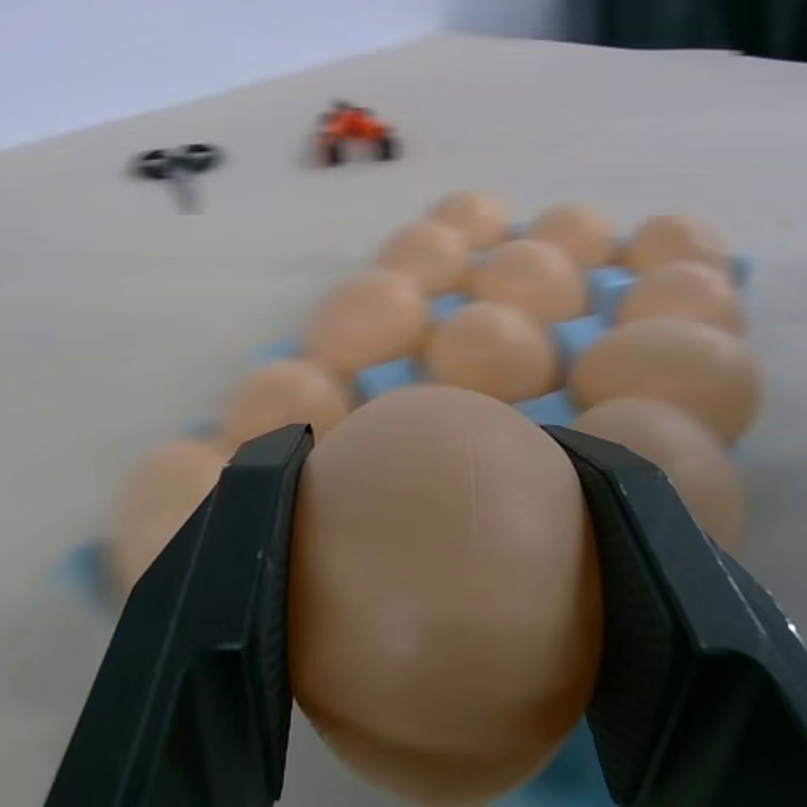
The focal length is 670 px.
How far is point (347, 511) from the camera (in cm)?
7.7
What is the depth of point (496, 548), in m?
0.07
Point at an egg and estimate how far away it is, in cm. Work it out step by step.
Pixel: (727, 394)
Opposite edges: (586, 352), (761, 395)
Size in the image = sqrt((761 - 586)^2 + (395 - 352)^2) = 180 px
Physical size: about 4.7 cm
Distance = focal length * physical size / size in the image = 670 * 4.7 / 180 = 17.5 cm
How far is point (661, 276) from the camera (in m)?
0.23
